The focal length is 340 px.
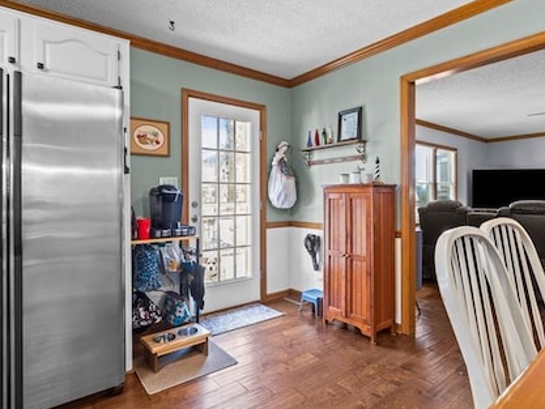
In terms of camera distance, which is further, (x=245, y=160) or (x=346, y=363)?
(x=245, y=160)

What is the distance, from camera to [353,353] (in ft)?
8.37

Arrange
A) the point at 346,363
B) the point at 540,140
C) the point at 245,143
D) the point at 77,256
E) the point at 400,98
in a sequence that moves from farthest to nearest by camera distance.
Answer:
the point at 540,140 > the point at 245,143 > the point at 400,98 > the point at 346,363 > the point at 77,256

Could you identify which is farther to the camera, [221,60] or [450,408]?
[221,60]

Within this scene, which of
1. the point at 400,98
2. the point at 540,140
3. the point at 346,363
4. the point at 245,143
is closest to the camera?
the point at 346,363

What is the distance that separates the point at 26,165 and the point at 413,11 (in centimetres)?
264

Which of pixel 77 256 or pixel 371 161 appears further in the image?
pixel 371 161

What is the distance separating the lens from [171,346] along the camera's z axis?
2349 millimetres

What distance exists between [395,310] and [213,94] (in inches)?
101

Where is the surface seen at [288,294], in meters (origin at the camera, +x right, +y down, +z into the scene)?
(0.18, 1.03, 3.93)

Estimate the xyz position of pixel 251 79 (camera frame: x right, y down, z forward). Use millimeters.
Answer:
(-221, -1314, 3571)

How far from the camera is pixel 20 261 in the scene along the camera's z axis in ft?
5.63

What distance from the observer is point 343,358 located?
97.4 inches

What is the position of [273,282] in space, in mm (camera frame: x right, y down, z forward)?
(12, 871, 3810)

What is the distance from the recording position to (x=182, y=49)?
9.94 ft

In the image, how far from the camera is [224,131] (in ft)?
11.3

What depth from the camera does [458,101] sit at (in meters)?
4.60

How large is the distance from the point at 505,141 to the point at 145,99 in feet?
24.6

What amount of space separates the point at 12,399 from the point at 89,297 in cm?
57

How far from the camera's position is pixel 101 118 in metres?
1.94

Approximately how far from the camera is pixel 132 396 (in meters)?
2.04

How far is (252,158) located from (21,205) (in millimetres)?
2256

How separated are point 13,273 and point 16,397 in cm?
63
